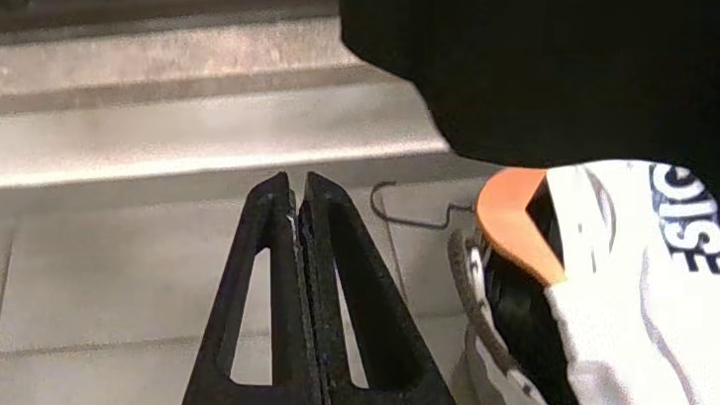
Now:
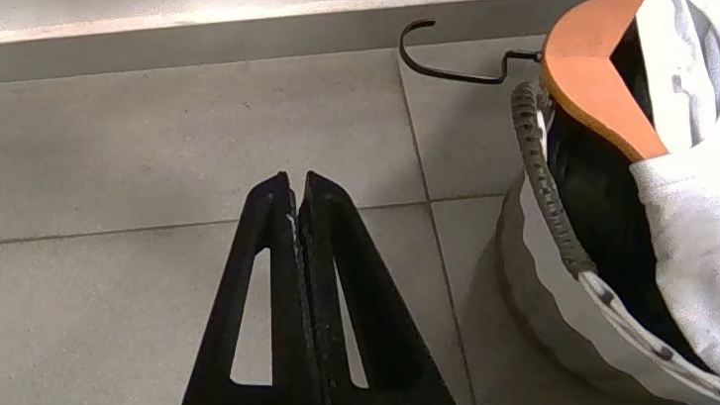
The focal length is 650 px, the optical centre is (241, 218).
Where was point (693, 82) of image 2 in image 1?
[592, 227]
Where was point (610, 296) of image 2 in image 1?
[529, 388]
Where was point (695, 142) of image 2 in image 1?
[594, 271]
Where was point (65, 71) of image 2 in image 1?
[102, 206]
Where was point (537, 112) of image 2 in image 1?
[469, 251]
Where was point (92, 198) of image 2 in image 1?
[123, 313]
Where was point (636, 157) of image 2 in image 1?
[547, 283]
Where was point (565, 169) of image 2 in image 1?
[498, 293]
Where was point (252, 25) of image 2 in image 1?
[258, 170]
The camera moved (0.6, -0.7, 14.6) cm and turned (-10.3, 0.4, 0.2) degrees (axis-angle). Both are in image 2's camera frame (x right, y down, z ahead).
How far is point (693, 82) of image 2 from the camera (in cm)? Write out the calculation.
In image 1: (592, 227)
Lens distortion: small
Corrected for the turn = (592, 227) rotated by (10.3, -0.4, -0.2) degrees = (591, 108)
Parallax in x = 591 - 693 = -102 px
Pixels from centre = 591 - 241 = 350 px
Depth = (focal length * move right - pixels from centre * move ahead) / parallax = (650 * 0.6 - 350 * 14.6) / (-102) = (390 - 5110) / (-102) = -4720 / (-102) = 46.3 cm
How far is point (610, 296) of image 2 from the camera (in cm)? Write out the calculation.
In image 1: (529, 388)
Lens distortion: small
Corrected for the turn = (529, 388) rotated by (10.3, -0.4, -0.2) degrees = (516, 266)
Parallax in x = 516 - 610 = -94 px
Pixels from centre = 516 - 241 = 275 px
Depth = (focal length * move right - pixels from centre * move ahead) / parallax = (650 * 0.6 - 275 * 14.6) / (-94) = (390 - 4015) / (-94) = -3625 / (-94) = 38.6 cm
